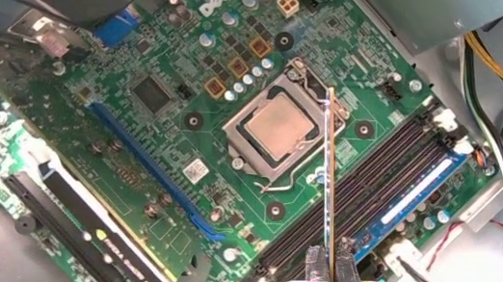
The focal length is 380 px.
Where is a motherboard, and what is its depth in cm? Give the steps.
Position in the image: (179, 114)
Edges: (68, 276), (373, 23)
Size in the image = sqrt((373 - 68)^2 + (276 - 23)^2) = 396 px
Real size: about 24.5 cm
Distance from the camera = focal length * real size / size in the image = 380 * 24.5 / 396 = 23.5 cm
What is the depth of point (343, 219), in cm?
23.2
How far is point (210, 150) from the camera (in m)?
0.237
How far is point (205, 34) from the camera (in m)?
0.229
